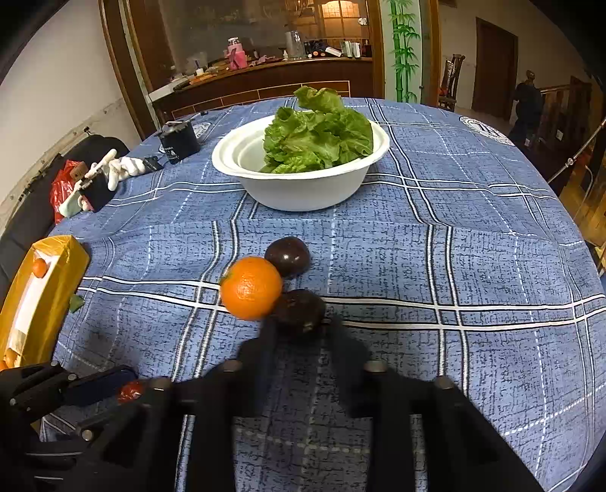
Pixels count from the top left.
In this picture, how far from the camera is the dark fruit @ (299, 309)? 11.3 centimetres
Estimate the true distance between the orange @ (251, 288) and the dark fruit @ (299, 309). 2.6 centimetres
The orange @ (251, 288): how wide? 3.2 centimetres
